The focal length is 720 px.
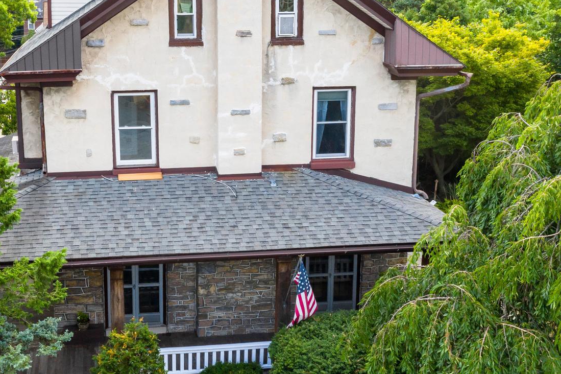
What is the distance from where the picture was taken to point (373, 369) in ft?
36.8

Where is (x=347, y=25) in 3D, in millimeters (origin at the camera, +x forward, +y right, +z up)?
(16779, 1527, 3710)

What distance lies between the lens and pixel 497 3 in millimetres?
38417

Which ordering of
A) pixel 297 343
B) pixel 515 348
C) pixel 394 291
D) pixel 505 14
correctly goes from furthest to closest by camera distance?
pixel 505 14 → pixel 297 343 → pixel 394 291 → pixel 515 348

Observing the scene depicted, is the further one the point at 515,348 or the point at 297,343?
the point at 297,343

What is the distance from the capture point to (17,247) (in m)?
13.9

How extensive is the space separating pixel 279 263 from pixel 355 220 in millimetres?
1879

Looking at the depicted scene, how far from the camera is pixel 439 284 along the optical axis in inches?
433

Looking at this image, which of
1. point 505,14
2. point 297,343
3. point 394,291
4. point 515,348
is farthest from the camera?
point 505,14

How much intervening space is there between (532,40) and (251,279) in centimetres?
2006

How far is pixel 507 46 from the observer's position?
88.0 feet

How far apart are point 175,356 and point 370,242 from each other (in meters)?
4.70

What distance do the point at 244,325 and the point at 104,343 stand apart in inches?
124

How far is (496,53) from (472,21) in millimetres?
10160

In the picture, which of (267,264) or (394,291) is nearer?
(394,291)

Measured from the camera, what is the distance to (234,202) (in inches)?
631

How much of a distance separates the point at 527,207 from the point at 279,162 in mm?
7679

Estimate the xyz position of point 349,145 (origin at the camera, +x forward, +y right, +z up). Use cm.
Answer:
(1760, 165, 99)

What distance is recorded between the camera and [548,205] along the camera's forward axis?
9828mm

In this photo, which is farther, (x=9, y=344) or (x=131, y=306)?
(x=131, y=306)

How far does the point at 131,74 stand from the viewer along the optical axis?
15979 mm

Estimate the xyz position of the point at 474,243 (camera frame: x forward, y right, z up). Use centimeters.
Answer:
(1136, 297, -86)

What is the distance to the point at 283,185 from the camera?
16.9m
